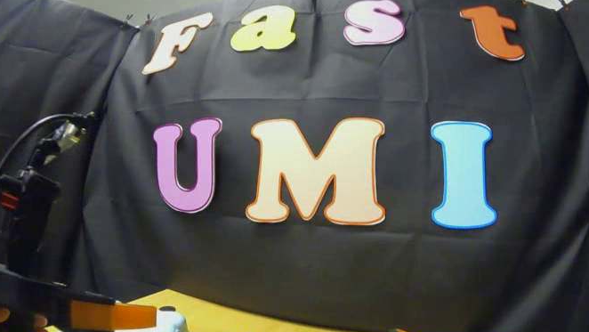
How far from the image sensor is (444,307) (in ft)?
1.923

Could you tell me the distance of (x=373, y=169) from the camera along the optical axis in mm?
716

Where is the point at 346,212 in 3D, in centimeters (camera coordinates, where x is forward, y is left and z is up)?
(70.7, -13.2, -13.2)

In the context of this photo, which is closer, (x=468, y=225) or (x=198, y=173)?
(x=468, y=225)

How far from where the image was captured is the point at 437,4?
818 mm

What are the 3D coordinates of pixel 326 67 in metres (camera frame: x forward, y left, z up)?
(0.862, -0.095, 0.360)

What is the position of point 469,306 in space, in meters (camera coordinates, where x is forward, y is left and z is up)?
(0.563, -0.460, -0.405)

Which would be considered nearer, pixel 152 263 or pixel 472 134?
pixel 472 134

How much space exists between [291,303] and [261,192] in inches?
14.73

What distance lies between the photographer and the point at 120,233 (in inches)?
38.32

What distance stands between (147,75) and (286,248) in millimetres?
1029

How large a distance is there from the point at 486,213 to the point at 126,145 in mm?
1248

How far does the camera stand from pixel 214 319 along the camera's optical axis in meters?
0.738

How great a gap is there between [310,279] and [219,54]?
0.948 m

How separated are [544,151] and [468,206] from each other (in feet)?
1.002

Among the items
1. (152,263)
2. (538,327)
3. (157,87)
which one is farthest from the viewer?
(157,87)

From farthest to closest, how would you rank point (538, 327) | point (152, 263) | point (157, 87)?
point (157, 87)
point (152, 263)
point (538, 327)

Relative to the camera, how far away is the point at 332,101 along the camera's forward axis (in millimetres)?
810

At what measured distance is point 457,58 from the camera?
0.738 metres

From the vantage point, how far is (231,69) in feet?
3.137

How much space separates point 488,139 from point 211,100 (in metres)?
0.853

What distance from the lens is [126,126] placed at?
3.418 ft
